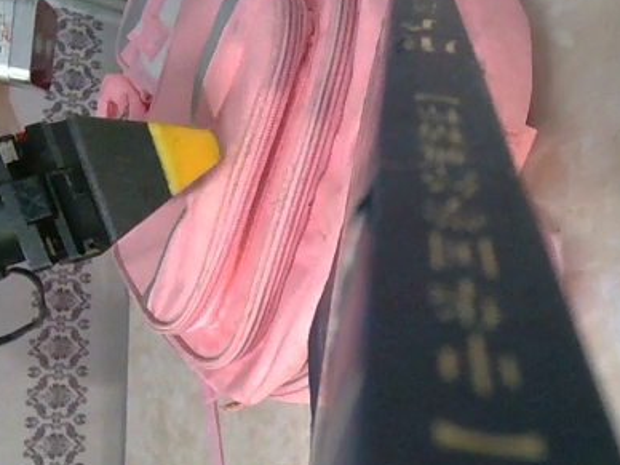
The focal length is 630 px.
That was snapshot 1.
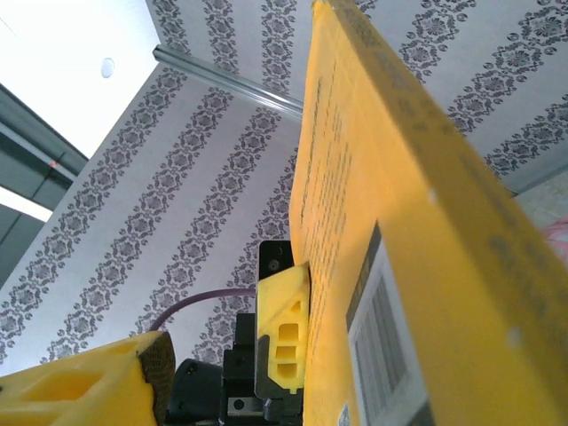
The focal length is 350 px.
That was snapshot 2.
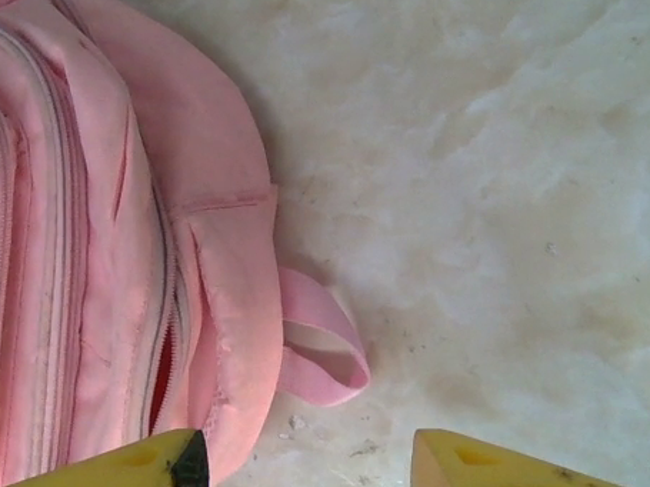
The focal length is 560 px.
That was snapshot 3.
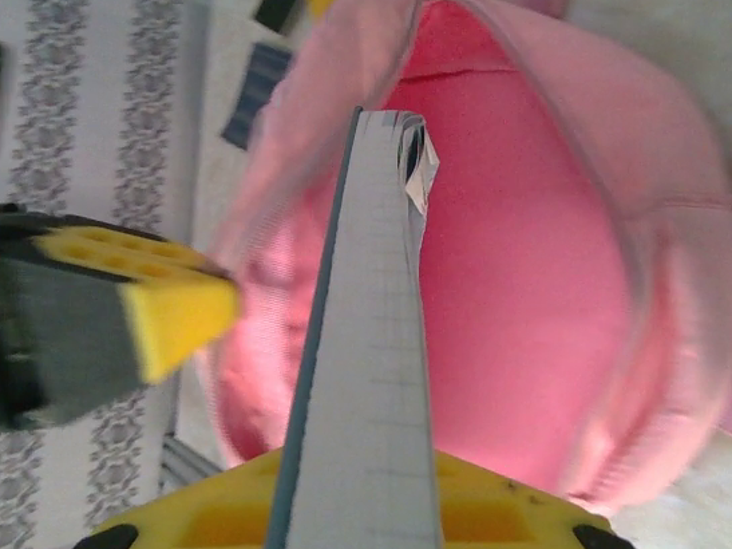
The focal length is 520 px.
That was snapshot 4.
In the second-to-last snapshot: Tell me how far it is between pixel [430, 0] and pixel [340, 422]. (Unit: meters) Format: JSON {"answer_m": 0.208}
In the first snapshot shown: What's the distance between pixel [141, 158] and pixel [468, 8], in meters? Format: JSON {"answer_m": 0.175}
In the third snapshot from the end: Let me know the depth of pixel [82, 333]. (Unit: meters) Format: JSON {"answer_m": 0.711}
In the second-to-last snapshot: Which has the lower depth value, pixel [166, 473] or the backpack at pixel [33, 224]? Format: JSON {"answer": "pixel [166, 473]"}
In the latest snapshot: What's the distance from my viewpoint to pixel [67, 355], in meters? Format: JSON {"answer_m": 0.166}
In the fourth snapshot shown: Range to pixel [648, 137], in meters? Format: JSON {"answer_m": 0.241}
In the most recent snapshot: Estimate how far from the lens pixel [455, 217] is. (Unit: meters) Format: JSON {"answer_m": 0.277}
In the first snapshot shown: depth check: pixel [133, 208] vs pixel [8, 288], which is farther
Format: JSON {"answer": "pixel [8, 288]"}
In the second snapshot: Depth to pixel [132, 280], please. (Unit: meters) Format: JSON {"answer_m": 0.745}
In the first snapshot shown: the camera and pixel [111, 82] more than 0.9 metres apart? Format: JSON {"answer": false}
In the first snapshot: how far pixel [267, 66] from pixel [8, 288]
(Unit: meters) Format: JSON {"answer_m": 0.607}
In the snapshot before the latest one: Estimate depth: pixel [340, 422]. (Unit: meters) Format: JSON {"answer_m": 0.281}
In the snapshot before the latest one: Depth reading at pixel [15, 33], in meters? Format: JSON {"answer_m": 0.245}
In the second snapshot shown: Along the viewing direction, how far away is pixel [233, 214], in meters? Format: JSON {"answer_m": 0.799}
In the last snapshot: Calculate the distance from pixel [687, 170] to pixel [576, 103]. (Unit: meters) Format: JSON {"answer_m": 0.058}
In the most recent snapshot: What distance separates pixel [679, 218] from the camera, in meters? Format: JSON {"answer_m": 0.230}
